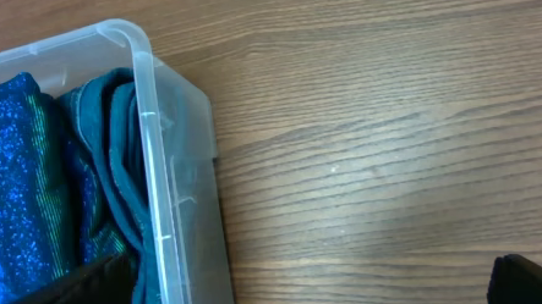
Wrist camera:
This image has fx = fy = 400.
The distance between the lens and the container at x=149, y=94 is 27 centimeters.
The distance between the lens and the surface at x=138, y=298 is 33 centimeters.
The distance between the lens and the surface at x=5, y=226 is 30 centimeters.
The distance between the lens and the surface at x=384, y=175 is 35 centimeters.
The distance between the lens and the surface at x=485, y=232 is 32 centimeters.
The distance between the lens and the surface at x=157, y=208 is 26 centimeters.
